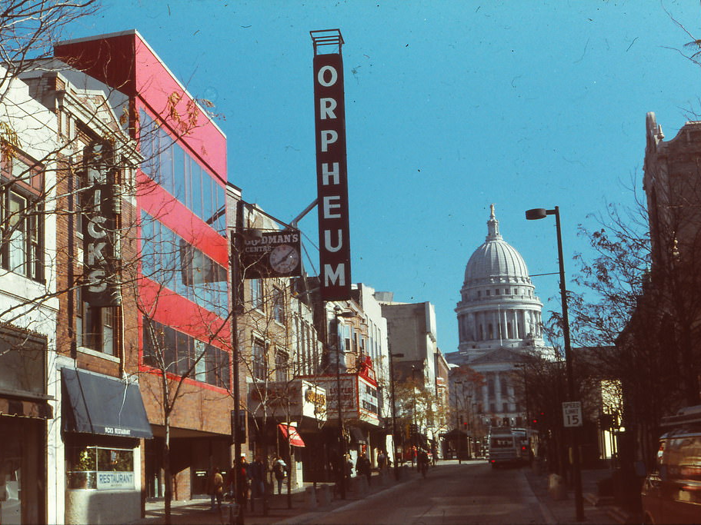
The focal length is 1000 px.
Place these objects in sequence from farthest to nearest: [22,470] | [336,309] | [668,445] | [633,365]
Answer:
[336,309] → [633,365] → [22,470] → [668,445]

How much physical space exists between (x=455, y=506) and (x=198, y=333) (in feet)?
41.3

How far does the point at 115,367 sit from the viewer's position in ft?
105

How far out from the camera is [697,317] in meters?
40.1

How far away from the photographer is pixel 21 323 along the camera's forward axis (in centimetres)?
2529

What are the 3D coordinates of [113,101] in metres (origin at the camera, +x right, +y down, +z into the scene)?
(-8.37, -5.71, 35.40)

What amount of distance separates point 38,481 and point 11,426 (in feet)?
5.97

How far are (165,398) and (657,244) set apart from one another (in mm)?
18561

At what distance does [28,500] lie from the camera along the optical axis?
26.3 m

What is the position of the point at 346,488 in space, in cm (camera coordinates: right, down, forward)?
(-19, 1107, 4916)

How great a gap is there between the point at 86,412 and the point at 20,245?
5.35 metres

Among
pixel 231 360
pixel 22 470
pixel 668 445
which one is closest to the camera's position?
pixel 668 445

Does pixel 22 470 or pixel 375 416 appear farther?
pixel 375 416

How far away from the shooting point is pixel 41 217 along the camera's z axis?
26.4m

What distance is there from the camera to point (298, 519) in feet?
102

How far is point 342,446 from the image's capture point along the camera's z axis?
45468 mm

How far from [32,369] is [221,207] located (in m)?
20.6

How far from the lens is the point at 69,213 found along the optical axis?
1601 centimetres

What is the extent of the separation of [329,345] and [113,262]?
3963cm

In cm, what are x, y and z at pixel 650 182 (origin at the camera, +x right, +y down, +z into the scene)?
(1651, -440, 5549)

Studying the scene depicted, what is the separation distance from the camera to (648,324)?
33378 millimetres

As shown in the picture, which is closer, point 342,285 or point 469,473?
point 342,285

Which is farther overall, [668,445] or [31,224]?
[31,224]
